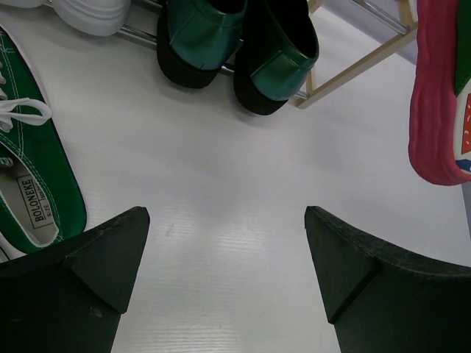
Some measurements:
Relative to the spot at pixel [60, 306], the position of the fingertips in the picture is higher.
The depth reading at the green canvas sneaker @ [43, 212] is 259 millimetres.
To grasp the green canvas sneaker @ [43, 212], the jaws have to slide left.
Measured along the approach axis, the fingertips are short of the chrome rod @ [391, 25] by 245 millimetres.
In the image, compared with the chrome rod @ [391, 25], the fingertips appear lower.
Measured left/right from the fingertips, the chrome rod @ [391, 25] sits 175 millimetres to the right.
